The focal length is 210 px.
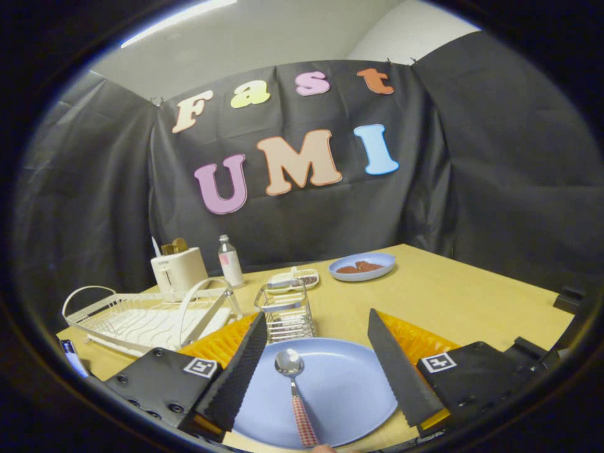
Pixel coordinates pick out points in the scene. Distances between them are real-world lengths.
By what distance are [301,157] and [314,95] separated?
470 mm

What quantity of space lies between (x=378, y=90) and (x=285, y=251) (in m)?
1.174

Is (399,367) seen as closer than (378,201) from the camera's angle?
Yes

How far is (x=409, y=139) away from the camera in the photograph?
0.815m

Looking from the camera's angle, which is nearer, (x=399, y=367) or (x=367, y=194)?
(x=399, y=367)

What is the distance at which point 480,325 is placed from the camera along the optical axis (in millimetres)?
183

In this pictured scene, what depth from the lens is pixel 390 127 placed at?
2.845 feet

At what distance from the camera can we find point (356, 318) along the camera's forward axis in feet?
1.097

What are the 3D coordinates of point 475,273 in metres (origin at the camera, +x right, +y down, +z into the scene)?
(0.406, 0.124, 0.345)

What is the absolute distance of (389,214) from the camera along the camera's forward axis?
2.815 ft

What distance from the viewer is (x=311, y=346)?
0.235 m

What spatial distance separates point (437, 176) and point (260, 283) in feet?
3.053

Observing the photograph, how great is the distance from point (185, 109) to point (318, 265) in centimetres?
140.1

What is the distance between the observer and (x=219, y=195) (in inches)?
40.22

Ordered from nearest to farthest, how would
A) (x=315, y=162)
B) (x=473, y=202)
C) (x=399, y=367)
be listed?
1. (x=399, y=367)
2. (x=473, y=202)
3. (x=315, y=162)

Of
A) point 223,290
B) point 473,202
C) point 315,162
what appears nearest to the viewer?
point 223,290

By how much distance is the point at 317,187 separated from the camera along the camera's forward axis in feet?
3.163

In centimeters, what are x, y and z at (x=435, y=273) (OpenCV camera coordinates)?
(32.8, 13.1, 41.9)

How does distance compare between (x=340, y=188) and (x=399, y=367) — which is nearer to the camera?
(x=399, y=367)

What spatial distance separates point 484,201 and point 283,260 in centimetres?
100.3

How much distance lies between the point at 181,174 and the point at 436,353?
50.93 inches

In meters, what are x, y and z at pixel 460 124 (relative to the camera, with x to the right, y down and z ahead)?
(0.725, -0.573, 0.627)

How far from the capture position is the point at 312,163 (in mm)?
959
